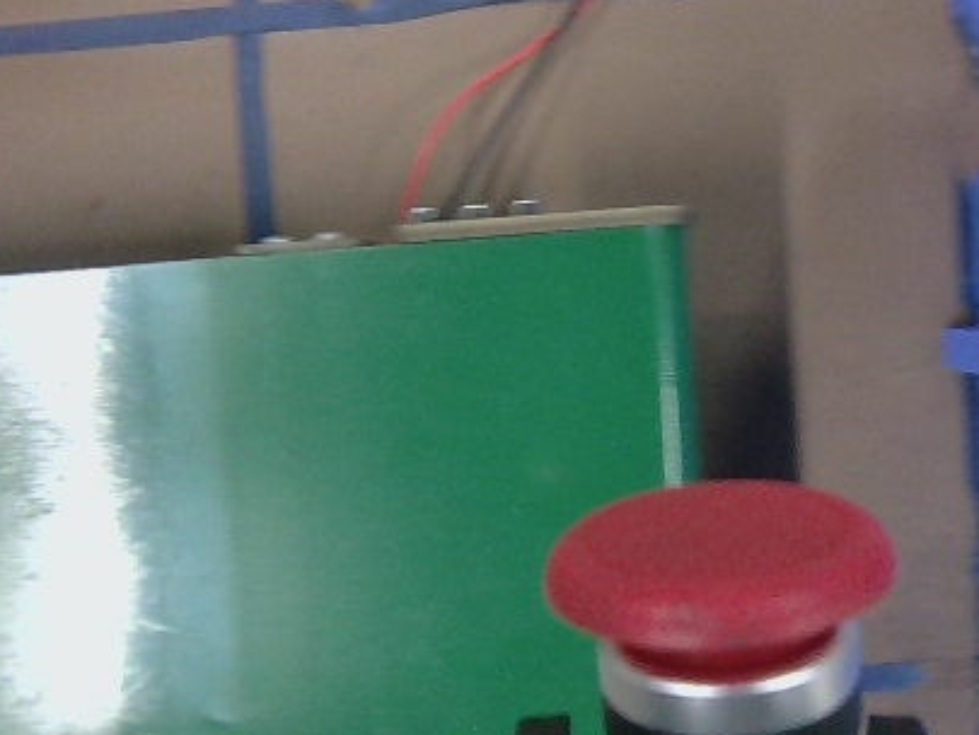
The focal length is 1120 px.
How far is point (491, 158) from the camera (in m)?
0.379
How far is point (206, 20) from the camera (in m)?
0.376
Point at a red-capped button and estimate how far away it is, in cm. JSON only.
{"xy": [719, 581], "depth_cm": 12.4}
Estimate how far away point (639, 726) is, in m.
0.126
